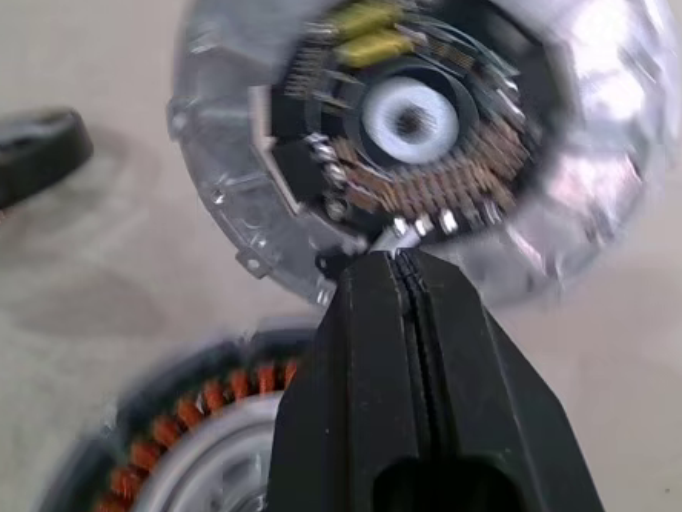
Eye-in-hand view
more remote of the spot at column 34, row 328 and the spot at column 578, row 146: The spot at column 34, row 328.
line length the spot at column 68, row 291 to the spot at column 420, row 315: 15.6 cm.
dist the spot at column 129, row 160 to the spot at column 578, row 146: 17.1 cm.
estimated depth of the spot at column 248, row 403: 13.9 cm.
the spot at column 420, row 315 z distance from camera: 7.5 cm.
